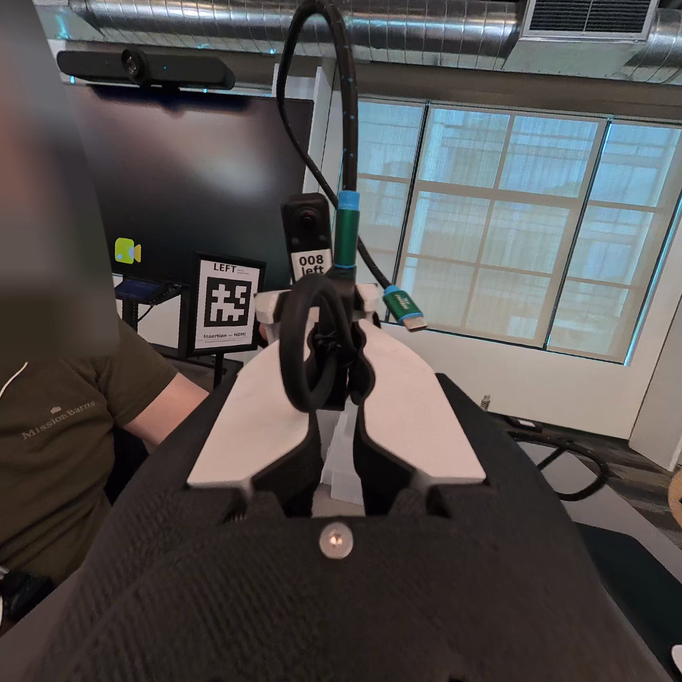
Input: From this vantage point, how far off is the surface at (x=639, y=295)?
Output: 2.6 m
Input: What's the spatial distance between the surface at (x=557, y=395) and the surface at (x=180, y=111)?
Output: 3.6 m
Input: please estimate depth for the surface at (x=180, y=111)
Output: 1.4 m
Input: How far off is the surface at (x=607, y=359) from whoever took this picture?
Output: 2.7 m
Input: What depth does the camera see the surface at (x=493, y=227) at?
Output: 2.7 m
Input: Quick one: depth of the surface at (x=654, y=520)?
Output: 1.7 m
Input: For this image, determine the depth of the surface at (x=517, y=30).
Output: 1.8 m
Input: I need to know if the surface at (x=557, y=395) is closer than 7 m to the camera.
Output: yes
